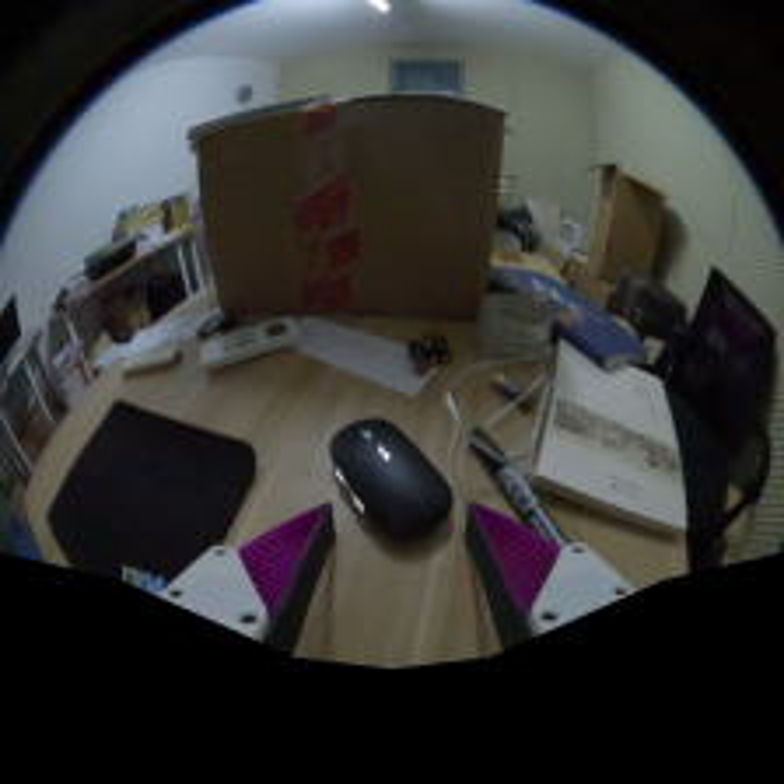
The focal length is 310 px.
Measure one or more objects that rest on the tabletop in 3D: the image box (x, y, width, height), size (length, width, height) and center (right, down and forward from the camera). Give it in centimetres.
black computer mouse: [329, 420, 126, 119], [8.7, 5.2, 3.4], [-0.3, 6.1, 20.0] cm

